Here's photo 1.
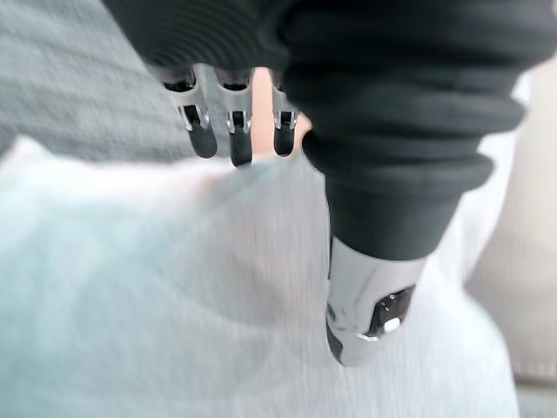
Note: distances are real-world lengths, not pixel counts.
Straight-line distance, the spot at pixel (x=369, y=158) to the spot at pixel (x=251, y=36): 0.040m.
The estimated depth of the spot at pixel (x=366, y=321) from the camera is 0.082m.
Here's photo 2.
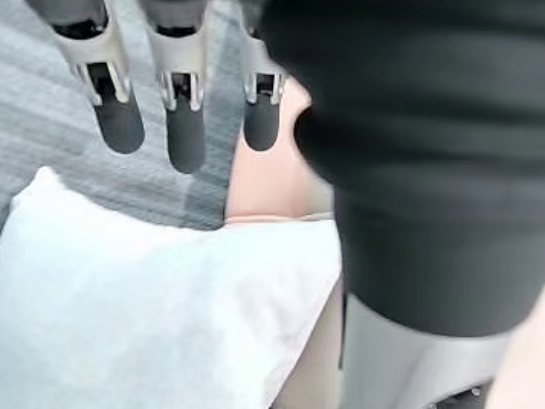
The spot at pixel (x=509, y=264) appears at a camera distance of 0.062m.
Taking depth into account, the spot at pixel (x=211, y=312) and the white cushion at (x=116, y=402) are 0.107m apart.
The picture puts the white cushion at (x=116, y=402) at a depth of 0.360m.
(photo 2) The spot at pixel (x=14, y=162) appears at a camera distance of 0.558m.
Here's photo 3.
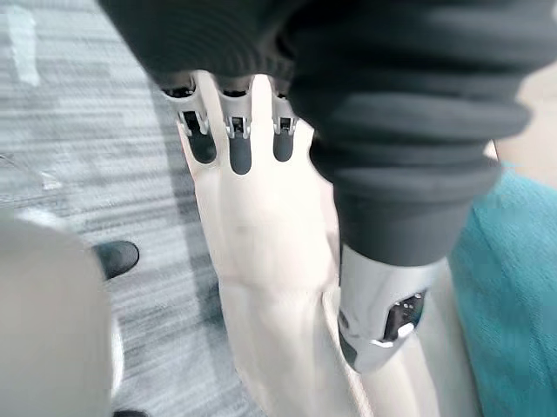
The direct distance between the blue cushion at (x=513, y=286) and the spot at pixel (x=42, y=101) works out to 0.780m.
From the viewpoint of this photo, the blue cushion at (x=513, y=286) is 0.187m away.
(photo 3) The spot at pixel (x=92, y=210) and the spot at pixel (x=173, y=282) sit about 0.217m from each other.
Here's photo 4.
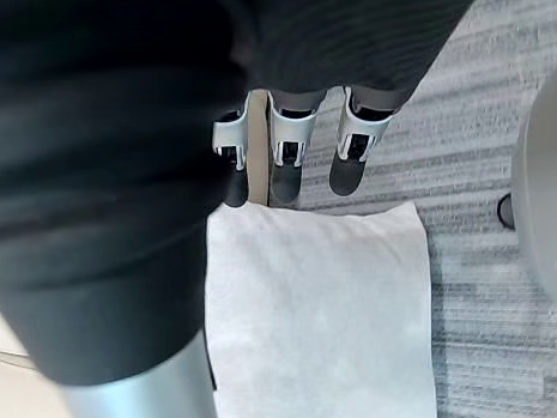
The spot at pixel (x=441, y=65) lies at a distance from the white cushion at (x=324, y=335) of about 0.464m.
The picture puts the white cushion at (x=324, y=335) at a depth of 0.428m.
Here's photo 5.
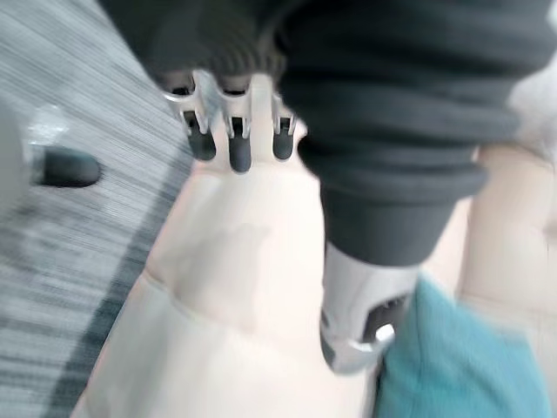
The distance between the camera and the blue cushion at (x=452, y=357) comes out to 0.303m.
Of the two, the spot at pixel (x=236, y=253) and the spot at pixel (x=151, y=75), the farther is the spot at pixel (x=236, y=253).
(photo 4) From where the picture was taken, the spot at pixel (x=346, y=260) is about 0.484m away.
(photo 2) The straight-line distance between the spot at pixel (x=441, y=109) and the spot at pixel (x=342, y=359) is 0.050m.
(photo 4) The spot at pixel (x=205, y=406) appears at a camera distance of 0.076m.
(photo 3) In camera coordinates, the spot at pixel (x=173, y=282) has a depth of 0.578m.
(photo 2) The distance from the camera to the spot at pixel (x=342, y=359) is 0.085m.
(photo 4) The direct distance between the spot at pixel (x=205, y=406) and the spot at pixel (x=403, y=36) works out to 0.090m.
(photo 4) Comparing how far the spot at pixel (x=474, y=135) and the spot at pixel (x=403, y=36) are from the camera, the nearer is the spot at pixel (x=403, y=36).
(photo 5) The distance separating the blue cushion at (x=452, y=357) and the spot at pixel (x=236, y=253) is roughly 0.276m.
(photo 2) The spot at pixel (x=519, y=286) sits 0.064m from the camera.
